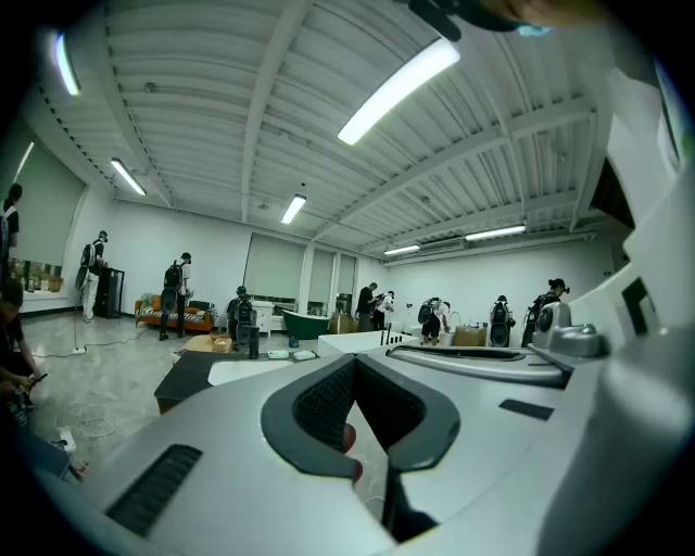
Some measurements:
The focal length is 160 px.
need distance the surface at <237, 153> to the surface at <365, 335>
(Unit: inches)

127.6 in

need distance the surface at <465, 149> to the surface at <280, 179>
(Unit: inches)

98.3 in

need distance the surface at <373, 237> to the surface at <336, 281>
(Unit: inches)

72.1 in

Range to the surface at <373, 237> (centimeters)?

405.2 cm

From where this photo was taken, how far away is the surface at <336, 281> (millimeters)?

5035 mm

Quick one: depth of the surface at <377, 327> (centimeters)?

418.9 cm

